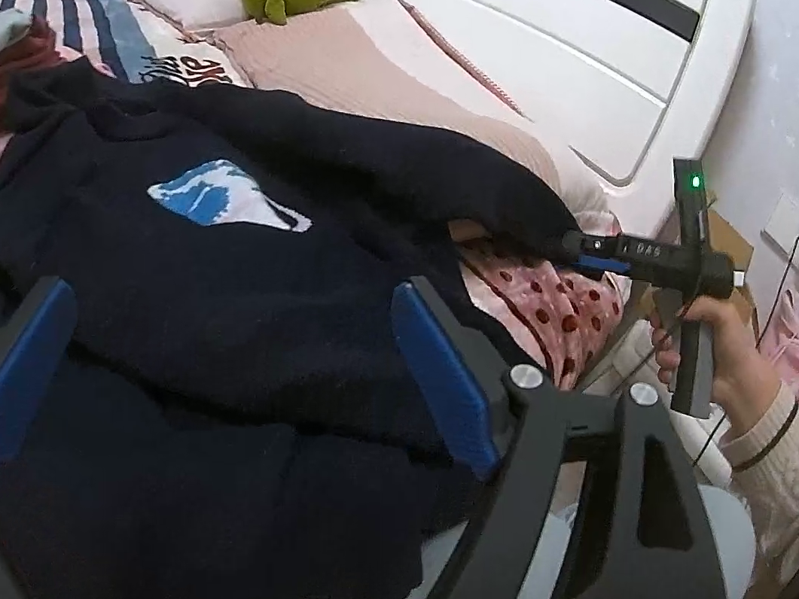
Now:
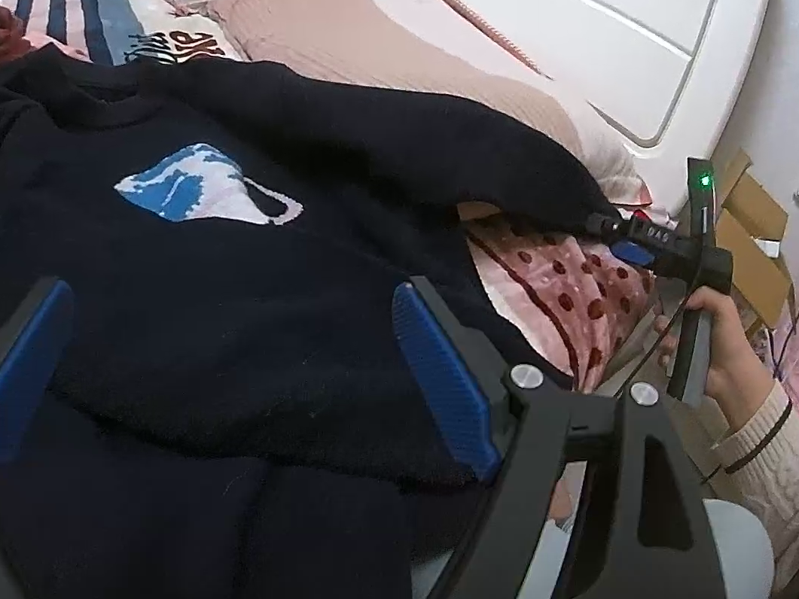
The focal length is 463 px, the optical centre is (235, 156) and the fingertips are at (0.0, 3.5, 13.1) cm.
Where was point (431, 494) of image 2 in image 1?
[439, 466]
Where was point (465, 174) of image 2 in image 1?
[458, 199]
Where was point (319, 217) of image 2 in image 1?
[325, 231]
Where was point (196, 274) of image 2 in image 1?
[230, 268]
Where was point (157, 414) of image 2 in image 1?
[205, 383]
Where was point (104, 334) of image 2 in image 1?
[152, 315]
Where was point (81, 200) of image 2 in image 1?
[118, 201]
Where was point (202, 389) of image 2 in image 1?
[244, 362]
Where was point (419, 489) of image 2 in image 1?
[428, 462]
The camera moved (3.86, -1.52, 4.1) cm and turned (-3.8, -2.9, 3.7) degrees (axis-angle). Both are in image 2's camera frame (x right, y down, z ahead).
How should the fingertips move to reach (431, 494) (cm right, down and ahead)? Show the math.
Same point in image 1: (439, 466)
Lens distortion: too large to triangulate
Depth ~ 17.6 cm
Right of the camera ~ 10.2 cm
Down from the camera ~ 17.5 cm
From the fingertips = (right, down, depth) - fingertips = (10.2, 17.5, 17.6) - (0.0, 3.5, 13.1) = (10.2, 14.0, 4.5) cm
Between the fingers? no
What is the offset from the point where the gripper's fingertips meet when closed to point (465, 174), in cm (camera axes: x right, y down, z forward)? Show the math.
Same point in image 1: (458, 199)
Lens distortion: noticeable, but triangulation still works here
Without the rotation = (458, 199) rotated by (3.8, 2.9, -3.7) degrees = (488, 153)
Parallax in x = 488 - 465 = 23 px
Pixels from centre = 488 - 235 = 253 px
Depth = (focal length * move right - pixels from centre * move ahead) / parallax = (463 * 3.86 - 253 * 4.1) / 23 = (1787.18 - 1037.3) / 23 = 749.88 / 23 = 32.6 cm
Right of the camera ~ 17.8 cm
Down from the camera ~ 1.4 cm
From the fingertips = (right, down, depth) - fingertips = (17.8, 1.4, 32.6) - (0.0, 3.5, 13.1) = (17.8, -2.1, 19.5) cm
Between the fingers? no
